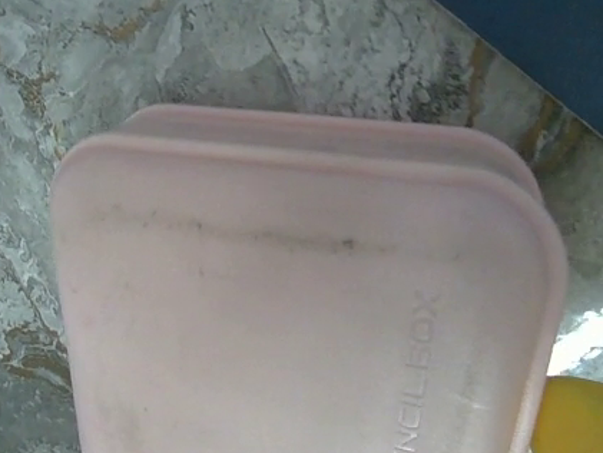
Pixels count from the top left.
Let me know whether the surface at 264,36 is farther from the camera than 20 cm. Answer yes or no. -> no
